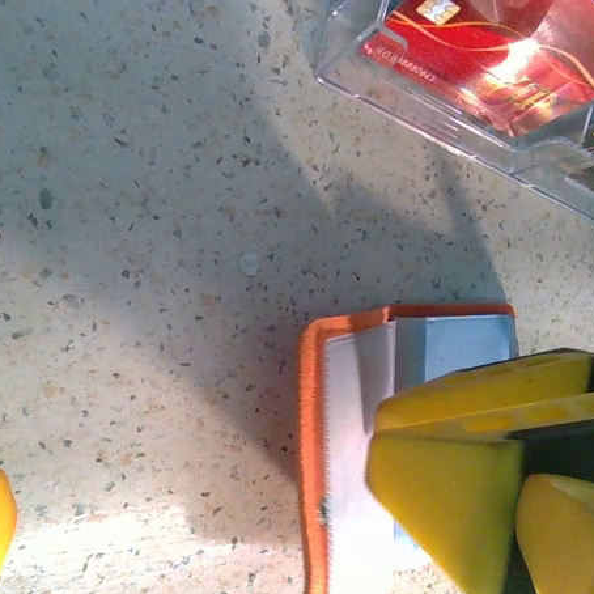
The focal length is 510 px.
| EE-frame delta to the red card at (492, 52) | 0.075 meters to the right, 0.074 meters up and 0.123 meters forward. |
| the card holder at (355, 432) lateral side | Right. |
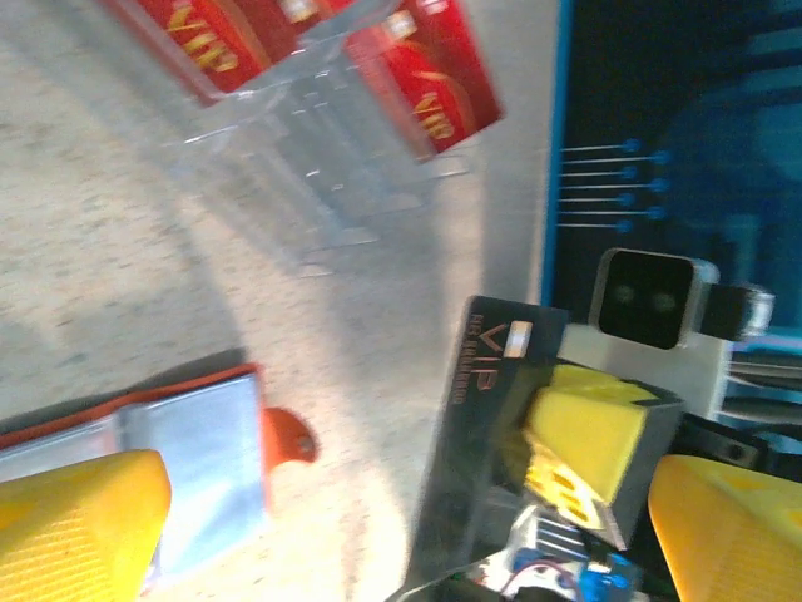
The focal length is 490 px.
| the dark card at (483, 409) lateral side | Right. |
